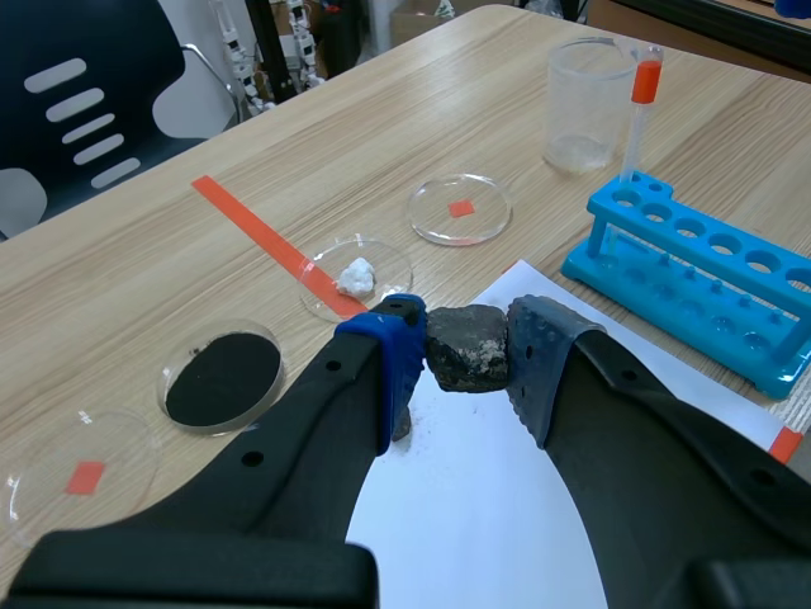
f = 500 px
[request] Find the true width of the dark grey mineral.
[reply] That'd be about 2.2 cm.
